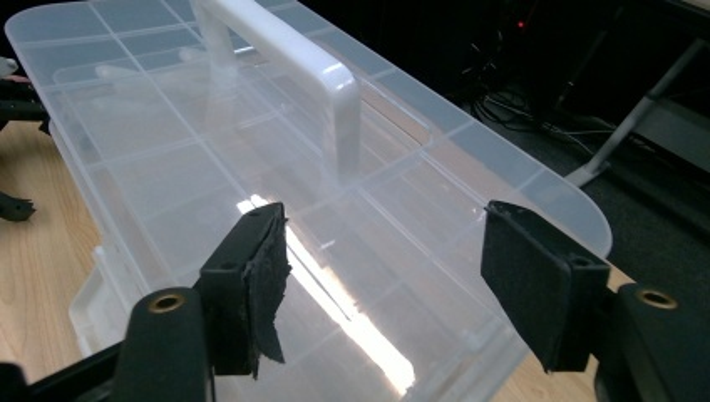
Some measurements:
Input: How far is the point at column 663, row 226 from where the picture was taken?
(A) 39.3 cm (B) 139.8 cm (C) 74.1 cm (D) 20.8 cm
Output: (B) 139.8 cm
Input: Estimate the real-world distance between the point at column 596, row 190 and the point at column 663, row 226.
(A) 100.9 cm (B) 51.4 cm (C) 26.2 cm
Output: (C) 26.2 cm
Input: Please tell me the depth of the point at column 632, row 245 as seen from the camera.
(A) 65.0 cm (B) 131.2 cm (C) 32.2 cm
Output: (B) 131.2 cm
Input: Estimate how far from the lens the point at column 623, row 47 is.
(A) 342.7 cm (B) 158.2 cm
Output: (B) 158.2 cm
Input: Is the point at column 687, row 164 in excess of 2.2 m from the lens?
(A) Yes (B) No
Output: (B) No
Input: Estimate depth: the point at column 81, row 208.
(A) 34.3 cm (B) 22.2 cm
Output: (A) 34.3 cm
